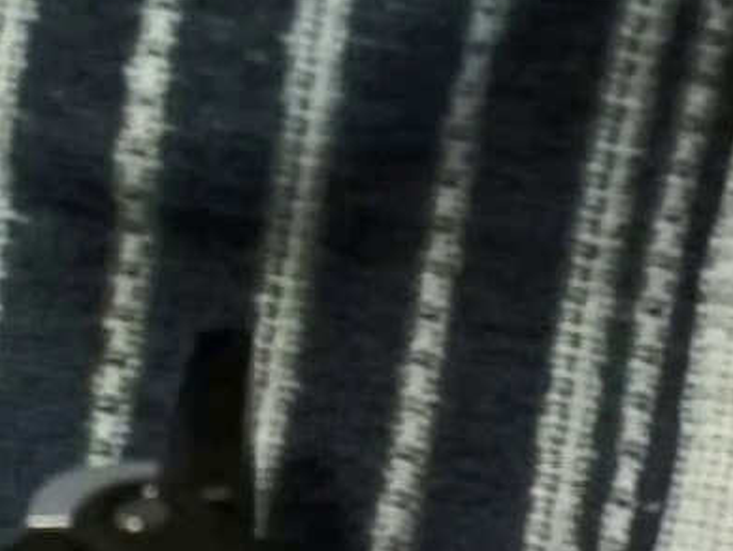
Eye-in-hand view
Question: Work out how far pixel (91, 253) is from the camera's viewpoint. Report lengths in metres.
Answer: It's roughly 0.180 m from the lens.

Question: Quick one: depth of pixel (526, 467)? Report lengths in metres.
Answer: It's 0.182 m away.

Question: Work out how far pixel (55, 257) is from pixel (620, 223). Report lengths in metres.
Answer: That's roughly 0.074 m.

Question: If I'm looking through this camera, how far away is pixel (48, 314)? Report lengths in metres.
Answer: 0.182 m from the camera.

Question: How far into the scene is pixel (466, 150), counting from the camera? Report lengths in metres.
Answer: 0.178 m from the camera.

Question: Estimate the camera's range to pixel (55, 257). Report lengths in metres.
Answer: It's roughly 0.180 m from the lens.

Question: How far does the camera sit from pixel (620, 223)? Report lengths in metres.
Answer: Approximately 0.180 m.

